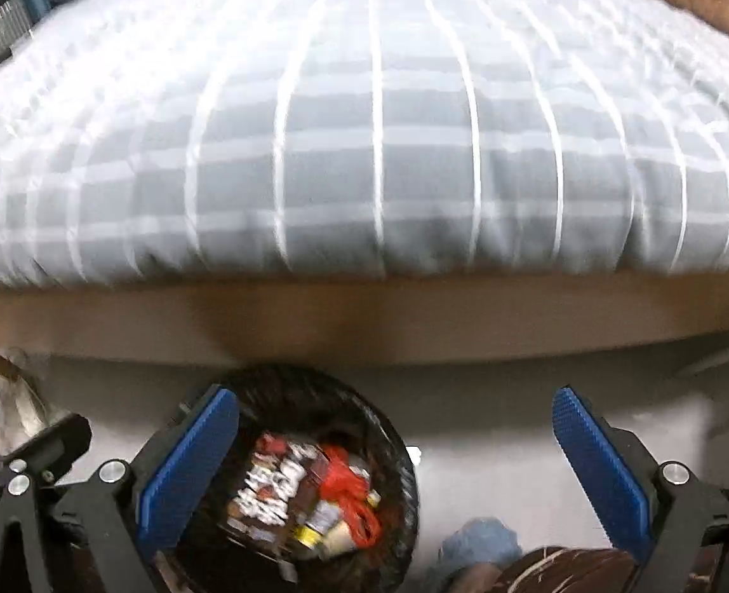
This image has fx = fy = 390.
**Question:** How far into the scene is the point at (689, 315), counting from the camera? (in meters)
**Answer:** Around 0.323 meters.

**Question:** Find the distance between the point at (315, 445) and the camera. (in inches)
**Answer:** Around 19.0 inches.

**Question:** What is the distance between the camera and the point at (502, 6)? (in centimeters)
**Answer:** Around 27.8 centimeters.

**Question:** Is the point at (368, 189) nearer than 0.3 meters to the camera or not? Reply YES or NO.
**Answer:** YES.

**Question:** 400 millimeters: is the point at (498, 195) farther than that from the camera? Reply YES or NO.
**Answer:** NO.

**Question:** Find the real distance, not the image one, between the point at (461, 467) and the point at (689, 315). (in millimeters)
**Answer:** Around 404 millimeters.

